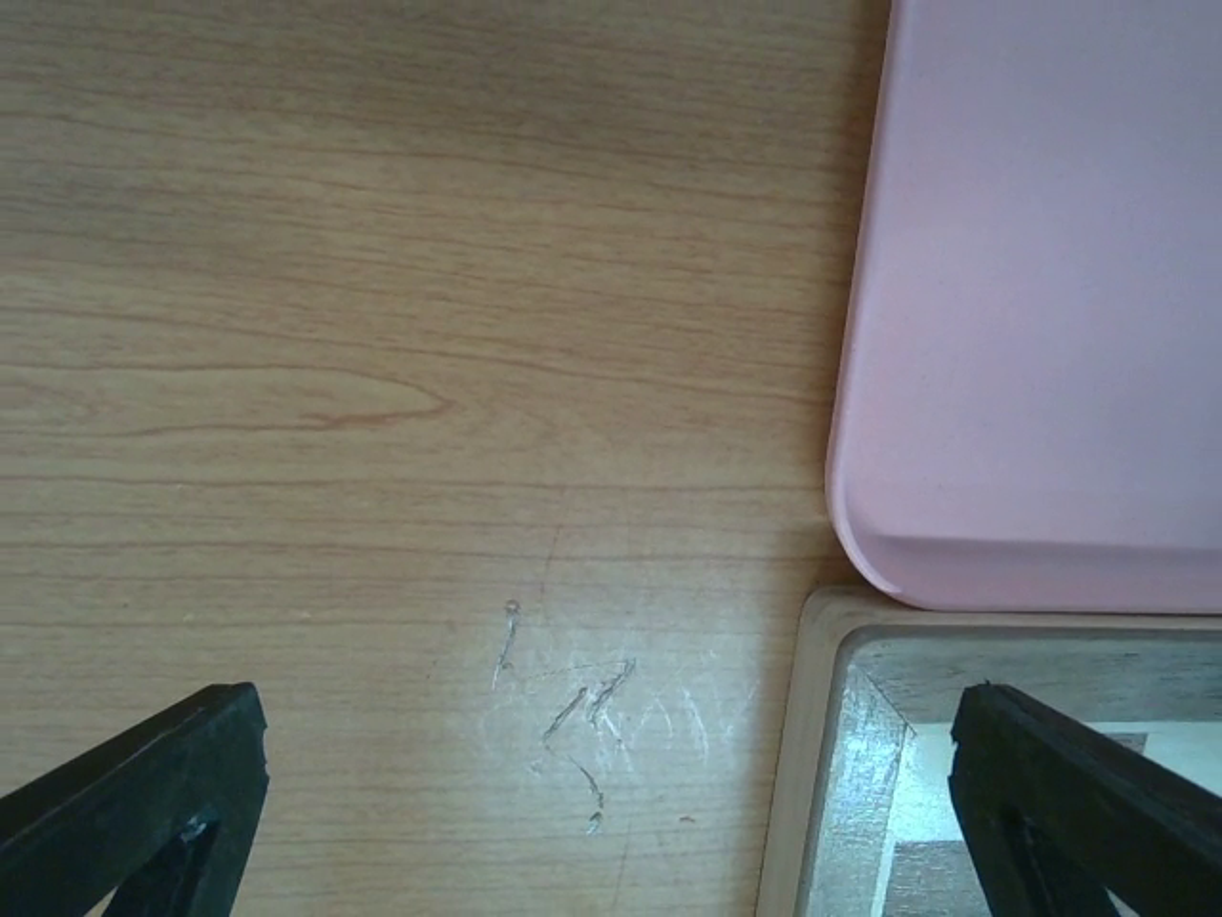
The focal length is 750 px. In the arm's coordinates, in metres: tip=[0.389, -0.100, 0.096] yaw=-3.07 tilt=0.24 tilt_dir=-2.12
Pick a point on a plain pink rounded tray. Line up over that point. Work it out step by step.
Plain pink rounded tray: at (1024, 459)
Where the gripper would land: (558, 526)
Gap right in the picture ~ 0.115 m
Gap up in the picture ~ 0.013 m
Picture right, in the arm's axes = (cos(yaw), sin(yaw)) = (cos(-3.07), sin(-3.07)) = (-0.997, -0.072)
Picture up, in the arm's axes = (-sin(yaw), cos(yaw)) = (0.072, -0.997)
Move = gap right * picture right + gap up * picture up = 0.115 * (-0.997, -0.072) + 0.013 * (0.072, -0.997) = (-0.114, -0.021) m
Goal = tip + move = (0.389, -0.100) + (-0.114, -0.021) = (0.275, -0.121) m
Distance to move = sqrt((-0.114)**2 + (-0.021)**2) = 0.116 m
Lined up to begin with (within 0.02 m)? 0.116 >= 0.02, so no
